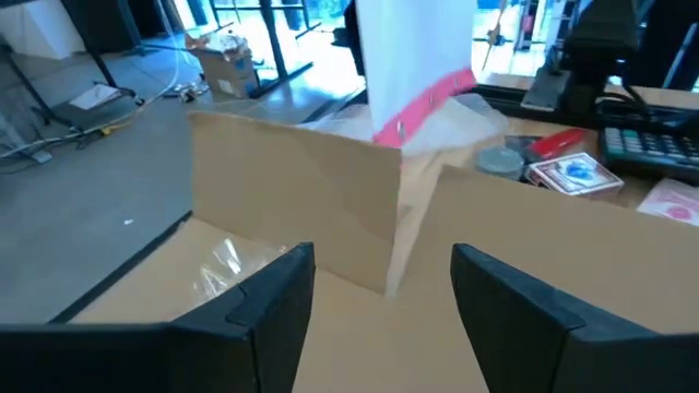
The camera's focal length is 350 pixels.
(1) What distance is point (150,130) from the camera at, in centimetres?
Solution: It's roughly 255.7 cm from the lens.
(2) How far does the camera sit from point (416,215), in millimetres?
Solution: Approximately 447 mm.
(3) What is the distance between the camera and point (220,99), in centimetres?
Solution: 282.2 cm from the camera.
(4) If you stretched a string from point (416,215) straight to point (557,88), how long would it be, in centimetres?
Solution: About 39.1 cm apart.
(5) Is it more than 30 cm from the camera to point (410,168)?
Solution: Yes
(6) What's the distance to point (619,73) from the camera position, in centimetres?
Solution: 50.6 cm, roughly.
